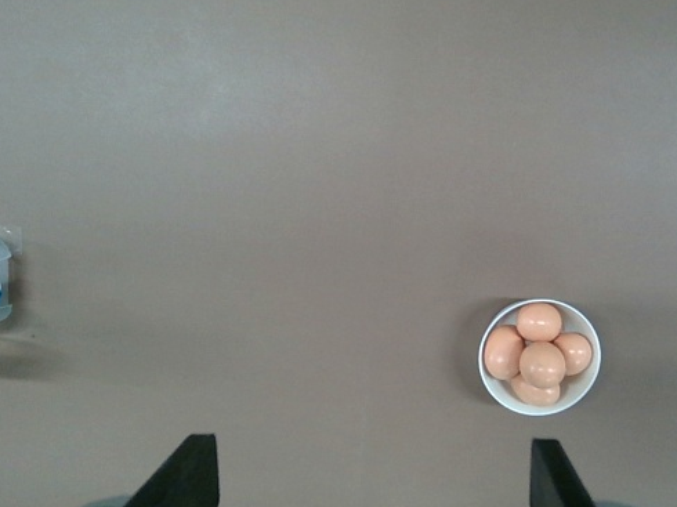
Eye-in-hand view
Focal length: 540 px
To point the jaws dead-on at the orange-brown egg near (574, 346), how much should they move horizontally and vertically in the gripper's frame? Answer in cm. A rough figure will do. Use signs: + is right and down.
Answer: (+17, +7)
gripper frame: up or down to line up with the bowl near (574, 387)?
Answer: down
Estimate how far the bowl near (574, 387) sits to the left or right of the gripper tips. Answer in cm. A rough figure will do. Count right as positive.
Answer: +17
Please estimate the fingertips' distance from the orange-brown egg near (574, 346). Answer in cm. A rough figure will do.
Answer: 39
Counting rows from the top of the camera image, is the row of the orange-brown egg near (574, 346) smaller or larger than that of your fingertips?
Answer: smaller
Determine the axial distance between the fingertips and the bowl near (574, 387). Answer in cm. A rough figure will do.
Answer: 35
